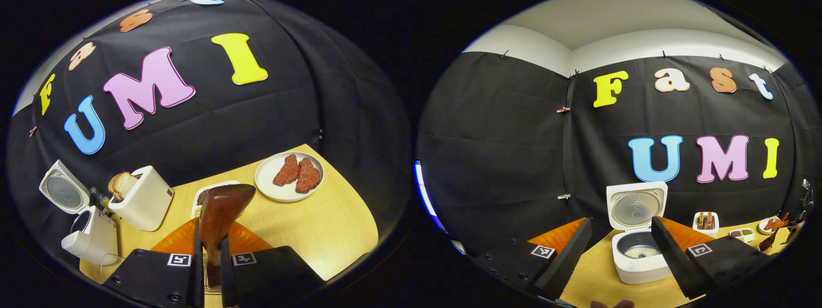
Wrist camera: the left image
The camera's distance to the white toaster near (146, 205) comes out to 0.371 m.
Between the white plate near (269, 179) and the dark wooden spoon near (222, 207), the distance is 0.343 m.
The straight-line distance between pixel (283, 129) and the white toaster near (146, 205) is 0.631 m.
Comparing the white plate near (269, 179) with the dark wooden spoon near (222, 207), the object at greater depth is the white plate.
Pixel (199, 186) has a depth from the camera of 0.499 m.
